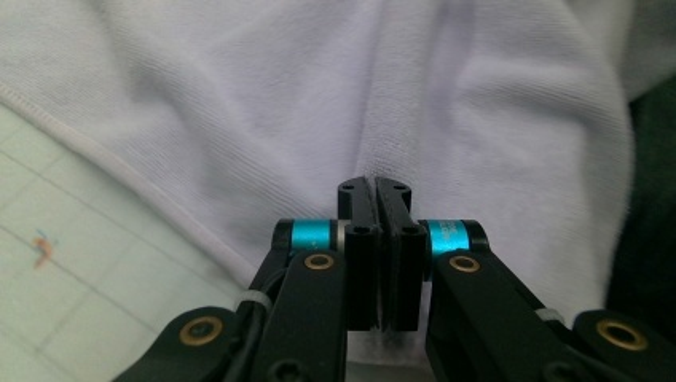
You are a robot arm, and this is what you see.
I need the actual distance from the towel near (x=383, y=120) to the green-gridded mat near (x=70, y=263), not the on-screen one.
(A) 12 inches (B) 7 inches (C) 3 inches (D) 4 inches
D
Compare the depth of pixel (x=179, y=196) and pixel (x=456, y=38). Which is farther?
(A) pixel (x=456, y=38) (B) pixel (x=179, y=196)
A
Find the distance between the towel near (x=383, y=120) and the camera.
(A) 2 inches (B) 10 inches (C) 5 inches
C
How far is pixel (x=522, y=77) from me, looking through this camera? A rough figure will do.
5 inches
